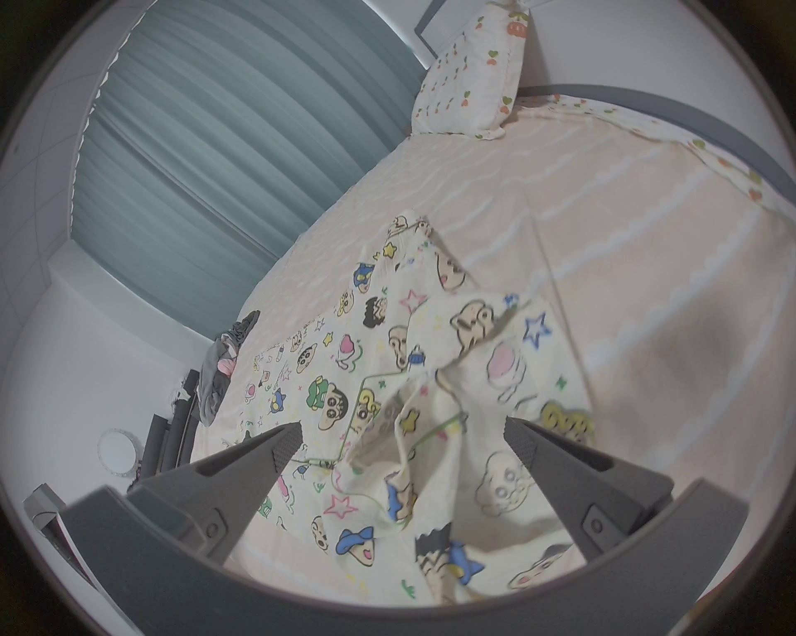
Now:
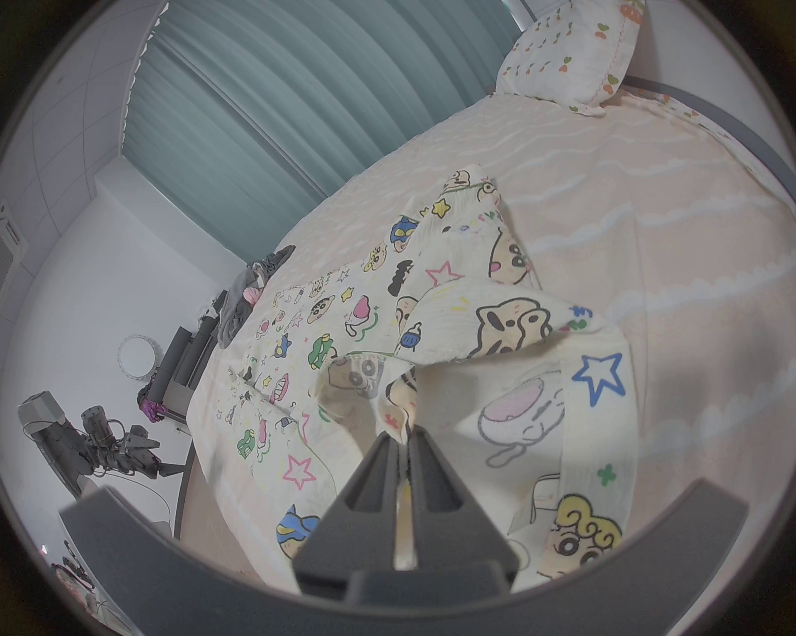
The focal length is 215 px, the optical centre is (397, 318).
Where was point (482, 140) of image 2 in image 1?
[410, 183]
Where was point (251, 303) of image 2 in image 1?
[228, 374]
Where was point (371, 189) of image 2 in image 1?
[322, 244]
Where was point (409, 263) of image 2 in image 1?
[376, 299]
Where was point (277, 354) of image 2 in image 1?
[274, 410]
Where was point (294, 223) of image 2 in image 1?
[251, 290]
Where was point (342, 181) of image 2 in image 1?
[289, 240]
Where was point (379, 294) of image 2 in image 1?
[357, 330]
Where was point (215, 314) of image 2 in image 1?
[188, 396]
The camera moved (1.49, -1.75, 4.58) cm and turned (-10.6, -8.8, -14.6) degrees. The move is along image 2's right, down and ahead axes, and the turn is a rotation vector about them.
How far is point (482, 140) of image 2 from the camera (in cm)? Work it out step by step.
Same point in image 1: (410, 183)
Lens distortion: too large to triangulate
Estimated depth: about 34.0 cm
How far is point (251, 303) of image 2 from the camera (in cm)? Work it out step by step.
Same point in image 1: (228, 374)
Lens distortion: too large to triangulate
Estimated depth: about 75.3 cm
